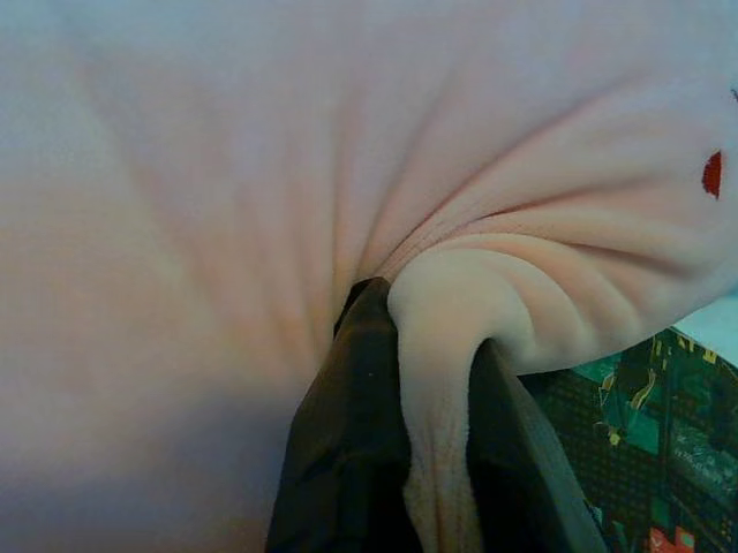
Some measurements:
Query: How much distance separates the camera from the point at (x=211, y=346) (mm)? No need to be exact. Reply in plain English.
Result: The depth is 78 mm.
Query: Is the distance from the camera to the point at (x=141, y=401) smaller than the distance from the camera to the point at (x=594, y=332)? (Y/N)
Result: Y
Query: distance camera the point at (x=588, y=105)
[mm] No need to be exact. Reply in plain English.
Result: 94 mm, roughly.
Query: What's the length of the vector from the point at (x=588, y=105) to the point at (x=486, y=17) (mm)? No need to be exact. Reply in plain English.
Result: About 27 mm.
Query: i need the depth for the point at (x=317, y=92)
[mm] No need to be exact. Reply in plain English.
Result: Somewhere near 85 mm.
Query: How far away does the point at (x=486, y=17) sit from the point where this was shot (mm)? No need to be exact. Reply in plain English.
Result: Approximately 90 mm.
